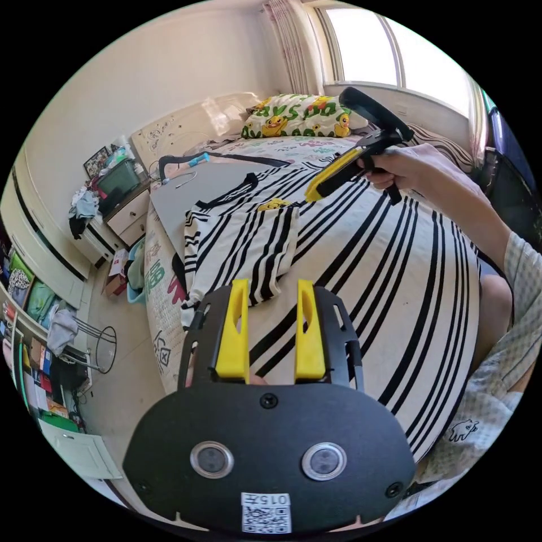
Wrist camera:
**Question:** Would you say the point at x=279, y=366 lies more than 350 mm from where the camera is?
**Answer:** No

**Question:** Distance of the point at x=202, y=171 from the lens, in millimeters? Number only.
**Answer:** 851

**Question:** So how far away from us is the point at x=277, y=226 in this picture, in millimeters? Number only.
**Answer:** 330

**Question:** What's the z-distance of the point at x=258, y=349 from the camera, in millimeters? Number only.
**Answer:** 196

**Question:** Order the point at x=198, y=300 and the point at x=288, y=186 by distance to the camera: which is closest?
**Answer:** point at x=198, y=300

